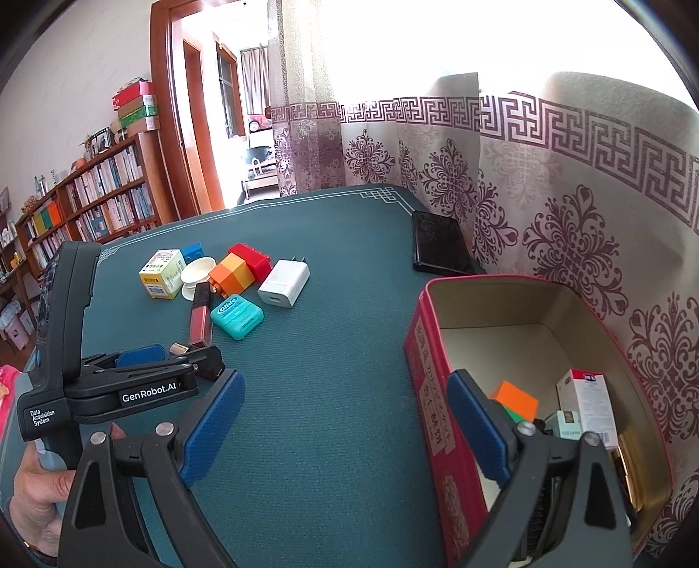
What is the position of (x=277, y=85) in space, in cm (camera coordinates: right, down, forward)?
(-18.4, -57.7, 54.1)

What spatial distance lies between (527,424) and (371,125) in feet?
1.912

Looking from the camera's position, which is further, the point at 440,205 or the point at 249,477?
the point at 440,205

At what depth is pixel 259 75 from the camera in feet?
10.914

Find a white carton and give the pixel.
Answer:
(588, 404)

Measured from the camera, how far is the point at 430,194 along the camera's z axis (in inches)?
16.51

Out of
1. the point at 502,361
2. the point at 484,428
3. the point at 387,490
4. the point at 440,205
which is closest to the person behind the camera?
the point at 484,428

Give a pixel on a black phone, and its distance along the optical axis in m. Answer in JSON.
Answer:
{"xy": [439, 243], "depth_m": 0.332}

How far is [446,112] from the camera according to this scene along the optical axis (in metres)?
0.311

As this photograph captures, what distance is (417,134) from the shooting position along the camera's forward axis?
1.228 feet

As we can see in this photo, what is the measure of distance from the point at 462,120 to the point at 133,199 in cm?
168.8

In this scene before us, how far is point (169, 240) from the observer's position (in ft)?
1.437

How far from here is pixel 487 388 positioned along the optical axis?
181 millimetres

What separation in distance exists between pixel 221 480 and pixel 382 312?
0.658 feet

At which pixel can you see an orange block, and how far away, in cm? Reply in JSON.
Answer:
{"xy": [516, 400], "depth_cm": 13.6}

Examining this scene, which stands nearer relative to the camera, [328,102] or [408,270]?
[408,270]

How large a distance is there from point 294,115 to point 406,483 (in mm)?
737

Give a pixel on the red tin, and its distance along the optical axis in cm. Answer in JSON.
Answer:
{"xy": [430, 350], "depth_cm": 15.2}

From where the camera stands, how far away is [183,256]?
0.309 metres

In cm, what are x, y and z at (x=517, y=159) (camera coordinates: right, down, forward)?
(15.2, -12.3, 17.8)

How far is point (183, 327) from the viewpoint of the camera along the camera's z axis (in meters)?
0.257
